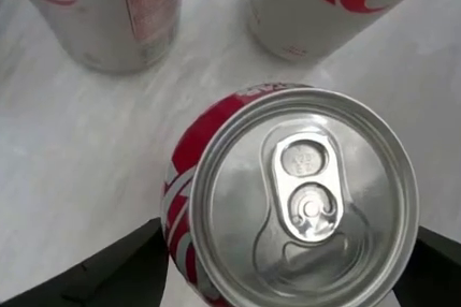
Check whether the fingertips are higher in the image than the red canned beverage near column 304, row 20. No.
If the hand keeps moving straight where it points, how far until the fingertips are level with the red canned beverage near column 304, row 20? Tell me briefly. Approximately 3.2 inches.
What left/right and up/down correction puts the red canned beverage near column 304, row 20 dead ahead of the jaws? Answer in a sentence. Move 0.7 inches right and 2.7 inches up.
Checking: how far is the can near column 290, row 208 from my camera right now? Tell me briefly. Depth: 3.1 inches.
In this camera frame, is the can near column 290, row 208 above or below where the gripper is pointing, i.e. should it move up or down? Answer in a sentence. Go up.
